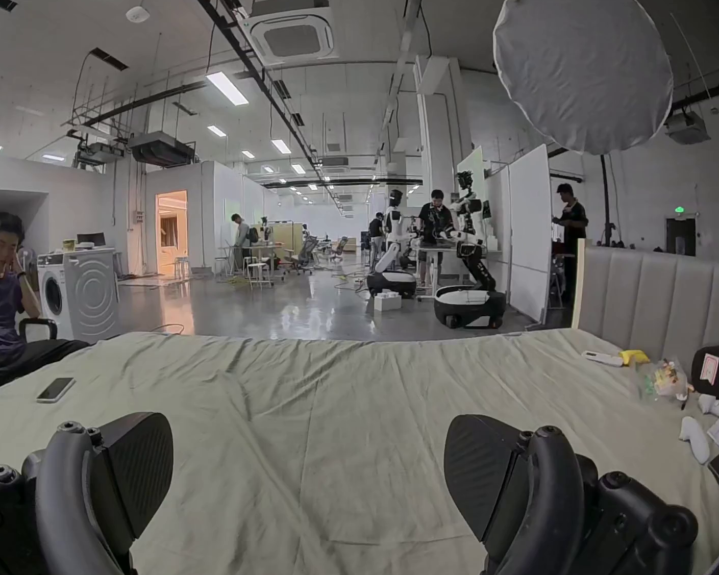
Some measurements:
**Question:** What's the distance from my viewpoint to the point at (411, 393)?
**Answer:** about 67cm

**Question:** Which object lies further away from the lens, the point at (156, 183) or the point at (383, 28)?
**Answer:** the point at (156, 183)

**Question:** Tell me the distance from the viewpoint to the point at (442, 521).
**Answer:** about 31cm

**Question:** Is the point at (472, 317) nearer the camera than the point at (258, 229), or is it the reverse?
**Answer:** the point at (472, 317)

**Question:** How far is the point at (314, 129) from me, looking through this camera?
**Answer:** about 733cm

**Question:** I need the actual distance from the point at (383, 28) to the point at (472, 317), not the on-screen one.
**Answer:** about 532cm

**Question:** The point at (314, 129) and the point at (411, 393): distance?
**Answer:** about 825cm

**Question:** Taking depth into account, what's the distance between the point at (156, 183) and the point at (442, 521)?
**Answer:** about 851cm

